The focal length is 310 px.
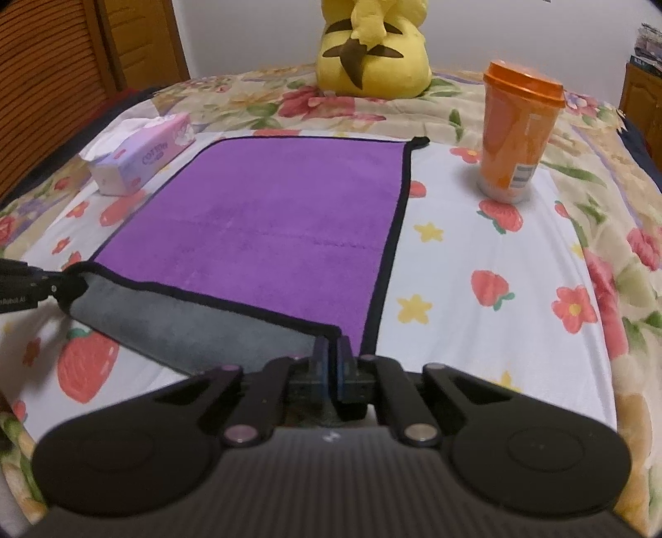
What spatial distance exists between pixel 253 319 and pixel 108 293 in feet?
0.446

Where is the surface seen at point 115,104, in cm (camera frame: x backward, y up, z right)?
(-64.1, 50.2, -65.8)

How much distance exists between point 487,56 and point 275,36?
1092 millimetres

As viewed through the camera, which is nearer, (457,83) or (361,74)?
(361,74)

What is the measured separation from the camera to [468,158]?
33.1 centimetres

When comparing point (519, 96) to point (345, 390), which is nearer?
point (345, 390)

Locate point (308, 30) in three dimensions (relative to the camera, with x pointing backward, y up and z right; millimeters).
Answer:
(-1210, 1232, -129)

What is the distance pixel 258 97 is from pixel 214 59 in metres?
1.277

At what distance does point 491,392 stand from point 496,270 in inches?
6.77

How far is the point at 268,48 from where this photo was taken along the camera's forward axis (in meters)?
1.323

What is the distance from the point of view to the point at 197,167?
13.93 inches

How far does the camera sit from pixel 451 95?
54.4cm

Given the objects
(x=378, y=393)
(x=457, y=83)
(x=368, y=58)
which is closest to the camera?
(x=378, y=393)

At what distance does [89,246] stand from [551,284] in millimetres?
472

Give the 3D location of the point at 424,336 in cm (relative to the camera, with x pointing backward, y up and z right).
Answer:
(-18.5, -4.1, 5.7)

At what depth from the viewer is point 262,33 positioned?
1.255 metres

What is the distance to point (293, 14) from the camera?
114.8 cm

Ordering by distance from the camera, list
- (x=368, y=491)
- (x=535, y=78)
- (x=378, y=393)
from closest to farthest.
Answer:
(x=368, y=491) < (x=378, y=393) < (x=535, y=78)

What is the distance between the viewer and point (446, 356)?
0.571ft

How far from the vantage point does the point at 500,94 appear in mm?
201

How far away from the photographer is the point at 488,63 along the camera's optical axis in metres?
1.097

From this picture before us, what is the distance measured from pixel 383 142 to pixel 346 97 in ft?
0.782

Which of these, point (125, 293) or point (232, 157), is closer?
point (125, 293)
